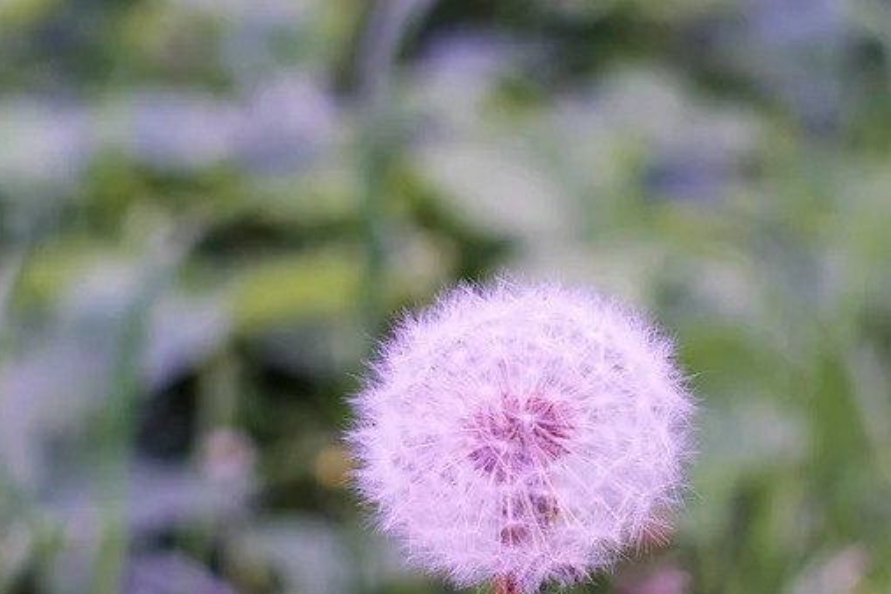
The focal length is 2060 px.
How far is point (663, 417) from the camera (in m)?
0.262
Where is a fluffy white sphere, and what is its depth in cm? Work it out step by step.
Location: (521, 433)
Edge pixels: (355, 471), (689, 401)
Apparent size = √((689 - 355)² + (471 - 401)²) = 341 px
Physical size ≈ 4.4 cm
Distance from the camera = focal length · physical size / apparent size = 2060 · 4.4 / 341 = 26.6 cm
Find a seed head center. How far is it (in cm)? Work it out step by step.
Location: (517, 434)
Edge pixels: (470, 445), (570, 424)
Apparent size = √((570 - 470)² + (445 - 424)²) = 102 px
Physical size ≈ 1.3 cm
Distance from the camera = focal length · physical size / apparent size = 2060 · 1.3 / 102 = 26.3 cm
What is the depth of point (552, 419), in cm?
26.4
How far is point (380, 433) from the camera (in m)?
0.274
